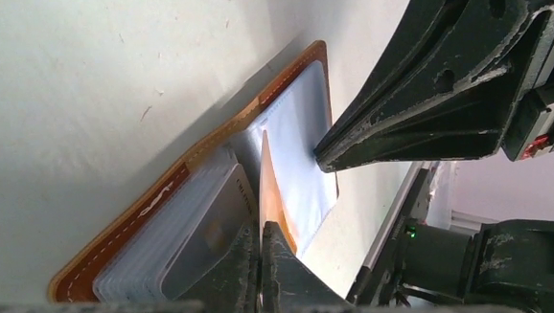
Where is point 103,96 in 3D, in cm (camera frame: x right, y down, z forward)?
(-4.8, -1.7, 11.3)

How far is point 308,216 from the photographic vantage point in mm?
214

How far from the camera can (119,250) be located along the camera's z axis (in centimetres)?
11.8

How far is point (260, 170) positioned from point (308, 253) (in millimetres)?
107

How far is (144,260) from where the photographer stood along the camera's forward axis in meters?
0.115

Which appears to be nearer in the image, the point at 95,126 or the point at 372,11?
the point at 95,126

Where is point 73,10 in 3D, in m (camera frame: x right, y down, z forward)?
(-0.051, -0.036, 0.102)

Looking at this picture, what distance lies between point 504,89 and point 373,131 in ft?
0.170

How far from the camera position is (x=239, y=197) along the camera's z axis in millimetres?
148

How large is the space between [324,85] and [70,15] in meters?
0.129

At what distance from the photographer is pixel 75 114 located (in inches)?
4.17

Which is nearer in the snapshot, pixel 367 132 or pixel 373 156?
pixel 367 132

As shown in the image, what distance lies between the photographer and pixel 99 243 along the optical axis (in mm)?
114

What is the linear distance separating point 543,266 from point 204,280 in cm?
33.2

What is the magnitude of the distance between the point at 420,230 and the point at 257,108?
29.5cm

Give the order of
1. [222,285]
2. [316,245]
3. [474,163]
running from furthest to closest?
[474,163] > [316,245] > [222,285]

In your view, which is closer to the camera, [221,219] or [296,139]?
[221,219]

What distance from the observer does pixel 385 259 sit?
37.5cm

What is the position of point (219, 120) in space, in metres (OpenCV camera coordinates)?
(-0.022, -0.014, 0.157)

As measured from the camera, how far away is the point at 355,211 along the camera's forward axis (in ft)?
1.005

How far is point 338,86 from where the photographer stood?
246 mm

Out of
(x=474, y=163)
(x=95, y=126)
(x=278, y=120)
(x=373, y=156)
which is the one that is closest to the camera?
(x=95, y=126)

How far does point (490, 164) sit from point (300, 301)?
2.236 feet
